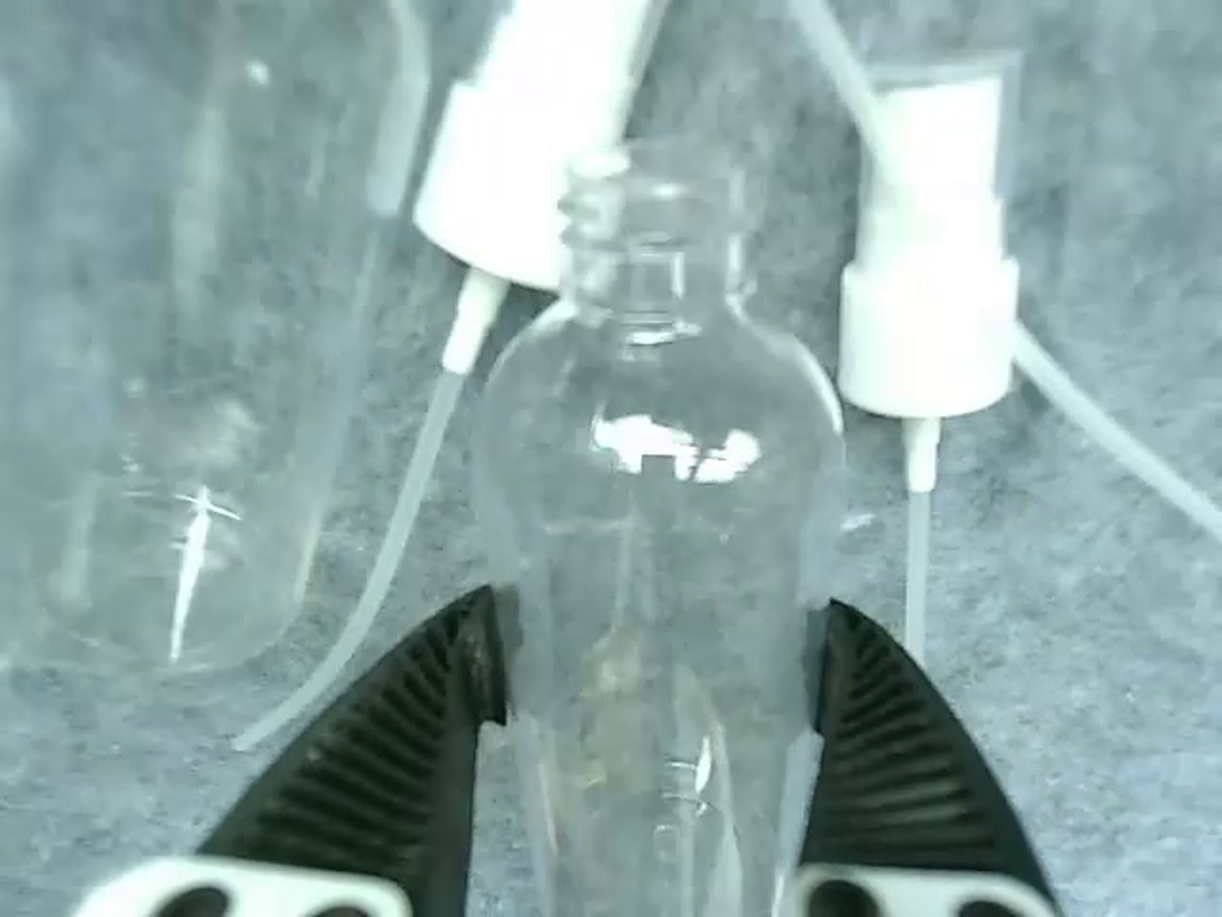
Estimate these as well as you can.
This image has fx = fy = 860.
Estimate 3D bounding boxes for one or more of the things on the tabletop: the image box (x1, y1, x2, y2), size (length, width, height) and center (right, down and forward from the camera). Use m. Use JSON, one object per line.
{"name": "white spray pump", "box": [838, 57, 1020, 659], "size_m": [0.090, 0.022, 0.020], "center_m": [0.042, -0.007, 0.124]}

